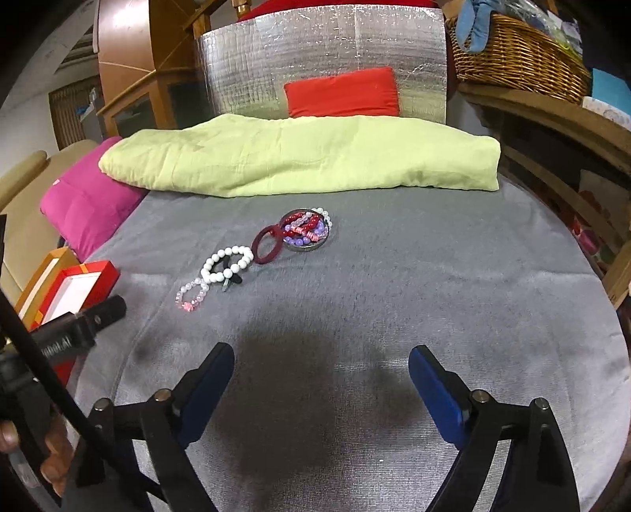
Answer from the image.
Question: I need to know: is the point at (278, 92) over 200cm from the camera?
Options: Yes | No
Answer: No

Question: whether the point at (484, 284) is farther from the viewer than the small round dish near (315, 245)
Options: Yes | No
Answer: No

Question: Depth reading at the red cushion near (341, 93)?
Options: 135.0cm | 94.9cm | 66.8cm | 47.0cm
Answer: 66.8cm

